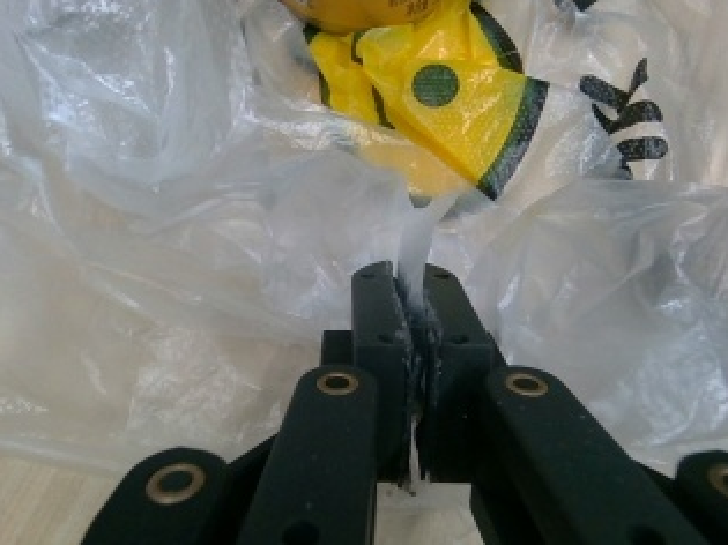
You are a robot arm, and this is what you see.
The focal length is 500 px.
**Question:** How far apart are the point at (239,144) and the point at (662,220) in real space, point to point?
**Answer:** 0.10 metres

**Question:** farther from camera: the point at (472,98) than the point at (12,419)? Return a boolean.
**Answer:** true

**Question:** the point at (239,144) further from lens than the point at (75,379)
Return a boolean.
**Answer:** true

